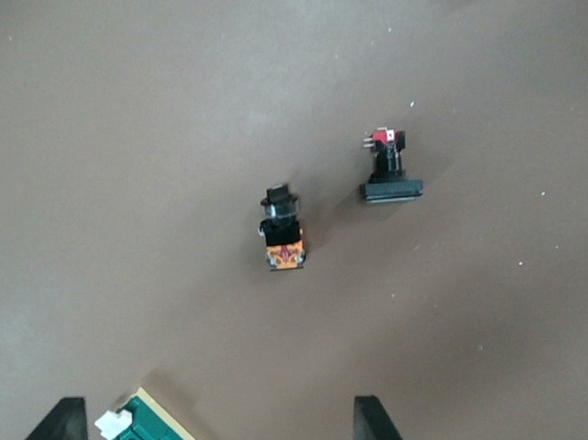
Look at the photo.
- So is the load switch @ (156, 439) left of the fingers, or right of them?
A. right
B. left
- B
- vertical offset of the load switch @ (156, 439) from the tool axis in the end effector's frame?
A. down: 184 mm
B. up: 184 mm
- A
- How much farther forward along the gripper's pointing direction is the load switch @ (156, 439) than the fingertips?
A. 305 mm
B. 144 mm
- A
